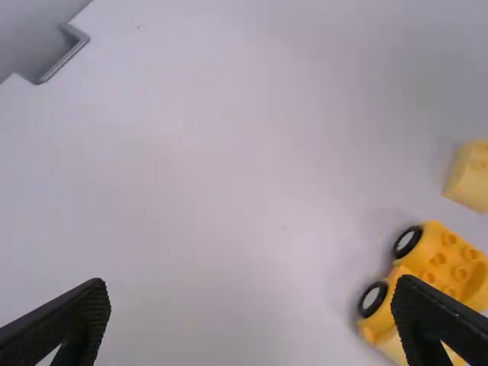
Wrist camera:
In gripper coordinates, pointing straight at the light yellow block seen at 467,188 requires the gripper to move down.
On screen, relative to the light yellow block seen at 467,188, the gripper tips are lower.
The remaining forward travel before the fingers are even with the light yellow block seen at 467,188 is 12.9 cm.
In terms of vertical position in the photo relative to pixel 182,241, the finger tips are further down.
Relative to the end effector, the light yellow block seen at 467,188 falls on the right.
